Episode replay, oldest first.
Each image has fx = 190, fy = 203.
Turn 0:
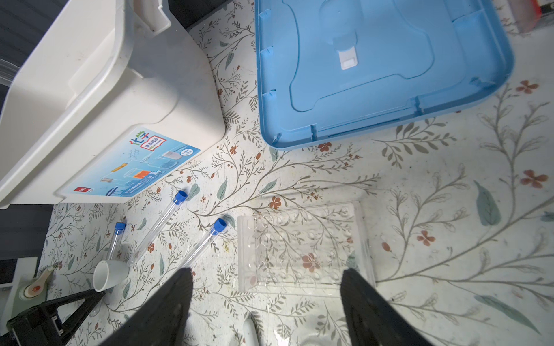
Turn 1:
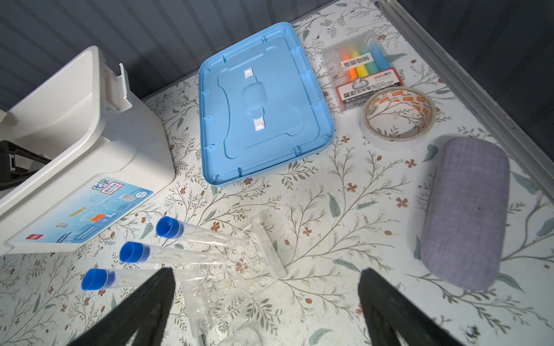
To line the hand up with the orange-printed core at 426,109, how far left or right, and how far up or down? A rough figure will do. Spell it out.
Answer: right: two hundred twenty-eight millimetres / up: thirty-four millimetres
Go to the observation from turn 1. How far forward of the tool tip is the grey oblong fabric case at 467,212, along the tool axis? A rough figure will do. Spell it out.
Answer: ninety-four millimetres
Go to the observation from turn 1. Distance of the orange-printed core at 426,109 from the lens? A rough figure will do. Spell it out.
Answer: two hundred seventy-three millimetres
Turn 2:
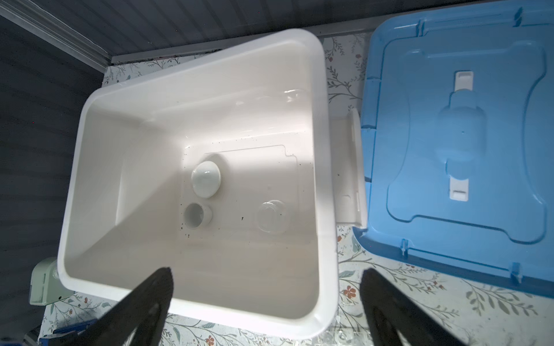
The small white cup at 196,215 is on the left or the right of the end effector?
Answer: left
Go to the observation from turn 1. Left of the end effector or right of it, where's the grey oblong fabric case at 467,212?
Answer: right
